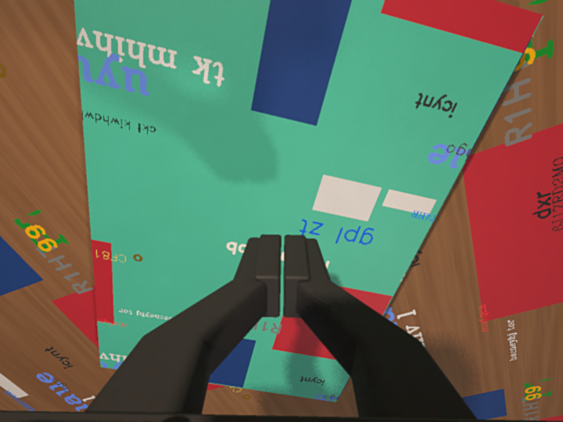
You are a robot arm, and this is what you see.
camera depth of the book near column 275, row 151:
11.1 centimetres
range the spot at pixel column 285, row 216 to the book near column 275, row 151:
2.7 centimetres
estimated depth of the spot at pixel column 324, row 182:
11.6 centimetres
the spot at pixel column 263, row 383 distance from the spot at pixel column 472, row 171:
15.3 centimetres
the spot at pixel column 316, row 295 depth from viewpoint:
7.4 centimetres
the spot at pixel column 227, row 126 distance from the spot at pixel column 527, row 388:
23.9 centimetres
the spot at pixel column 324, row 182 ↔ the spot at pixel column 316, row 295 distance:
5.3 centimetres
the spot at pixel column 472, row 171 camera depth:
12.5 centimetres
